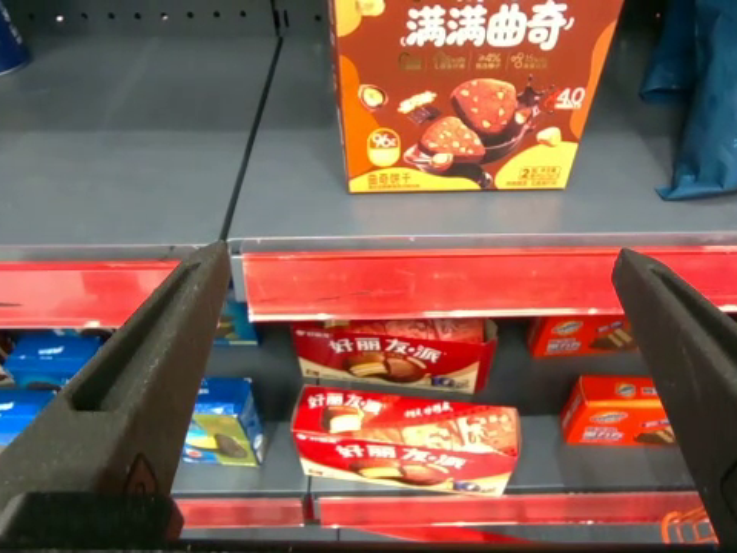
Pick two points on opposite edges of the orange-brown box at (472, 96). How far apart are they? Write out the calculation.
Physical size ≈ 13.4 cm
Edge pixels: (338, 96), (593, 96)
Size in pixels = 593 - 338 = 255 px
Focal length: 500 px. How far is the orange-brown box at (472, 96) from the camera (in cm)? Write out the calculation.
Distance from the camera = focal length · physical size / size in pixels = 500 · 13.4 / 255 = 26.3 cm
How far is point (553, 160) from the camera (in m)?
0.294
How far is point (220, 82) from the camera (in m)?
0.422
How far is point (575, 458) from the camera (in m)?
0.596
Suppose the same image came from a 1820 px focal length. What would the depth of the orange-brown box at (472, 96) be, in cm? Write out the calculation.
Distance from the camera = focal length · physical size / size in pixels = 1820 · 13.4 / 255 = 95.6 cm
